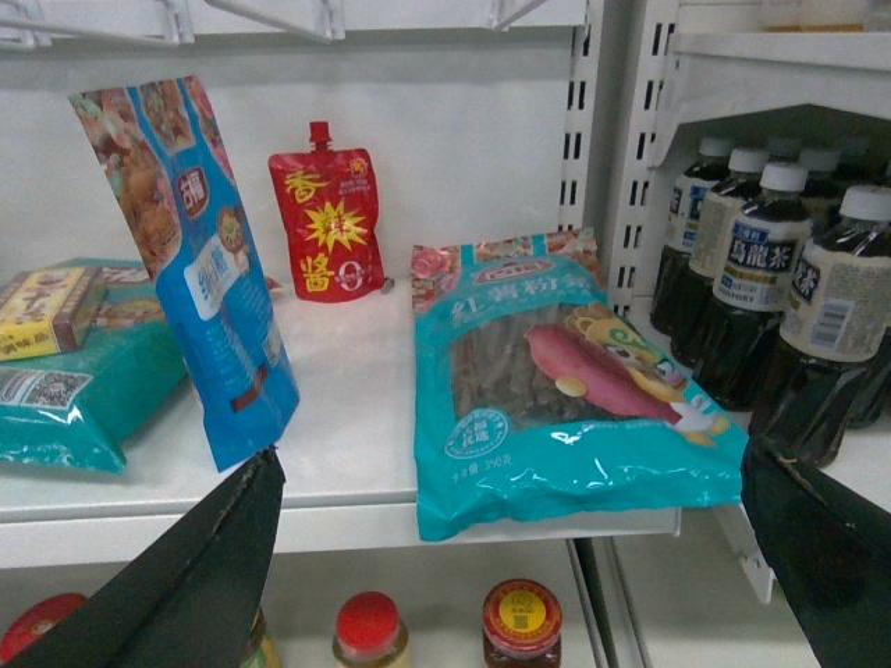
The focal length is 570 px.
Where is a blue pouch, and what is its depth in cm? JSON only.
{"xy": [153, 132], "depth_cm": 29.5}
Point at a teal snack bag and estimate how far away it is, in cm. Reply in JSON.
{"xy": [73, 404], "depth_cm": 33.9}
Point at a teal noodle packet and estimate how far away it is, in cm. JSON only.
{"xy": [552, 414], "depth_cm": 34.1}
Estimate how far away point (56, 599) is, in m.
0.494
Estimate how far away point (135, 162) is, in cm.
27.0
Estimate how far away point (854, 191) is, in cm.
35.4
